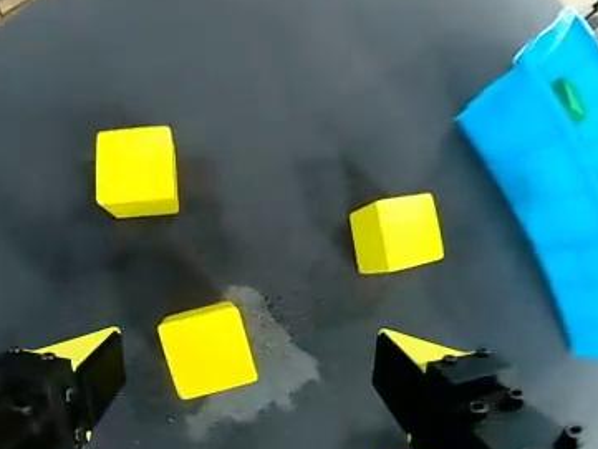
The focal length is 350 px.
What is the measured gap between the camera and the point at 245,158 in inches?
6.37

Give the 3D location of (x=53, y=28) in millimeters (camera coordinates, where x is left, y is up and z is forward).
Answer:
(141, 116, 144)

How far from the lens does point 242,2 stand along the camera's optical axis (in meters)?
0.178

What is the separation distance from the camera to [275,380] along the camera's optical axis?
0.488ft

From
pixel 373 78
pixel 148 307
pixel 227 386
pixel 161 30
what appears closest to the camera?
pixel 227 386

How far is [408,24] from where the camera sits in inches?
8.28

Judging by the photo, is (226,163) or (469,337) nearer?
(226,163)

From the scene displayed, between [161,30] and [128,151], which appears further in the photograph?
[161,30]

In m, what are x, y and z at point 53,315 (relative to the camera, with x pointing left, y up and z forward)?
(0.109, -0.043, 0.126)

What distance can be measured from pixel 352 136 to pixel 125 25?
5.62 inches

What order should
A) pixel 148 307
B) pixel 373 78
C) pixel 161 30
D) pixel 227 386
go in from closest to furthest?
1. pixel 227 386
2. pixel 148 307
3. pixel 161 30
4. pixel 373 78

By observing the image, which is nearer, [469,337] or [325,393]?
[325,393]

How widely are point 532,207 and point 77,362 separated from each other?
0.237 m

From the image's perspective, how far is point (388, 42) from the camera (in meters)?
0.201

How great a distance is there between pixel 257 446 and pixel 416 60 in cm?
24.1

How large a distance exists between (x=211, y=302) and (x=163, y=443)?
0.241 feet

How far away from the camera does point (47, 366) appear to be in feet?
0.201

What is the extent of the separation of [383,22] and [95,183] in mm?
204

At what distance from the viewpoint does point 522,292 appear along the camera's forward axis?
0.198 metres

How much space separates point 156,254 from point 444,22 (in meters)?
0.259

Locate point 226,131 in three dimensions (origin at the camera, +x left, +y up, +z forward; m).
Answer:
(0.035, 0.045, 0.161)

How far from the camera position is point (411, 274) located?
0.575 ft

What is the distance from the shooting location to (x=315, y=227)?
165 millimetres
